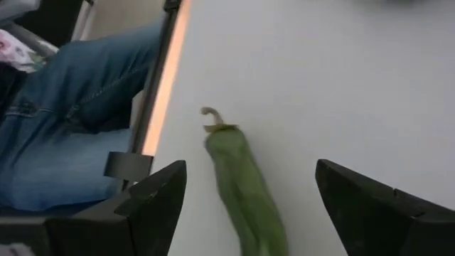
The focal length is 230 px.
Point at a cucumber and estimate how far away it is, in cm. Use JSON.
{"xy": [242, 185], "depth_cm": 15.3}
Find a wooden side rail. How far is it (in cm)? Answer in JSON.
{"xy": [167, 78], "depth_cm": 23.5}
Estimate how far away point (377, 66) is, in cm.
16.4
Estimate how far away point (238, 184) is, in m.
0.153
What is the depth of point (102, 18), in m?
1.695
